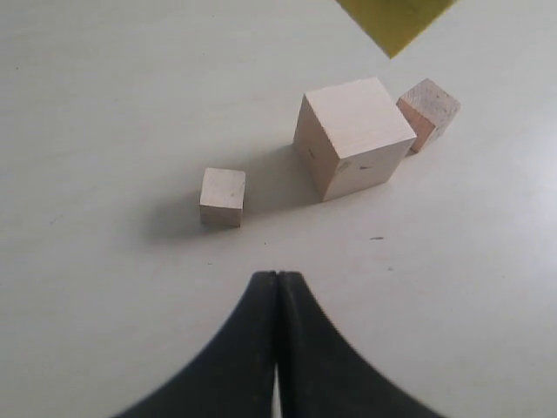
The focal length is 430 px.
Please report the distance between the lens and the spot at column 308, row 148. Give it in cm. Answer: It's roughly 42.8 cm from the lens.
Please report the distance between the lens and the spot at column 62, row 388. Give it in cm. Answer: It's roughly 33.1 cm from the lens.
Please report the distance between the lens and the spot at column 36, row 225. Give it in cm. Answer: It's roughly 39.4 cm from the lens.
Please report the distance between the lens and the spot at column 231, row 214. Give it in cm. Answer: It's roughly 39.0 cm from the lens.
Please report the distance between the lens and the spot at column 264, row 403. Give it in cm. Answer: It's roughly 6.2 cm from the lens.
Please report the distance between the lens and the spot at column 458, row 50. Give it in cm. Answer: It's roughly 57.3 cm from the lens.
